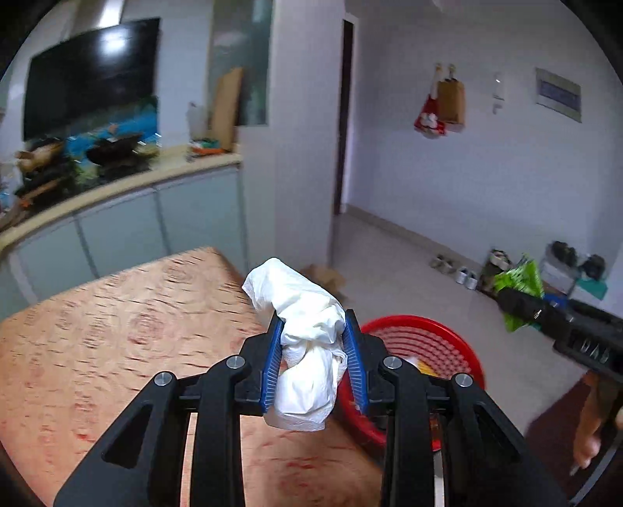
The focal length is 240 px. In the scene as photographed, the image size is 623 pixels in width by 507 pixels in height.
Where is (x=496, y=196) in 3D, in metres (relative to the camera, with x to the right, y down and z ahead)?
(1.305, -0.443, 1.279)

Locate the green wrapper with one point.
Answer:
[520,282]

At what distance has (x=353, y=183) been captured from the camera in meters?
2.290

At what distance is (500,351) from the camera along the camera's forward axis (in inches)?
37.48

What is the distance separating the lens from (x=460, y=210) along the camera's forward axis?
155.2 centimetres

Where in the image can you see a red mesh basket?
[444,343]

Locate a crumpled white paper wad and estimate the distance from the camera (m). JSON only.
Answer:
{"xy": [304, 335], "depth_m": 0.097}

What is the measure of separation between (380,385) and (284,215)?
877mm

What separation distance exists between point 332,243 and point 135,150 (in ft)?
4.966

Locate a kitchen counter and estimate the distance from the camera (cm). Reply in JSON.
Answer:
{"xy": [129, 183], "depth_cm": 67.0}

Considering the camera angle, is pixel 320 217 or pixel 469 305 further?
pixel 469 305

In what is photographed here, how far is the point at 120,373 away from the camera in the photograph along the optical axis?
0.201 metres

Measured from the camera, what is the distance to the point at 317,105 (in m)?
0.763

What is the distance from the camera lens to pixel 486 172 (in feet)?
4.206

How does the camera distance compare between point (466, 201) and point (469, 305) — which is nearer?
point (469, 305)

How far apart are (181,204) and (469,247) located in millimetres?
1908

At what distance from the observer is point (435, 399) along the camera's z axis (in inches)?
2.37

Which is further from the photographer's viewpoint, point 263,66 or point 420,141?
point 420,141

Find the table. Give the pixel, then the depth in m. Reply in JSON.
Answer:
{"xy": [116, 323], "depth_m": 0.265}

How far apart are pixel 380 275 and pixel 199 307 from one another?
1.376 metres

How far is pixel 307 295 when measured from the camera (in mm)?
112

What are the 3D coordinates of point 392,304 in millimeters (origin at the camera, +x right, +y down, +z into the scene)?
(465, 259, 1314)
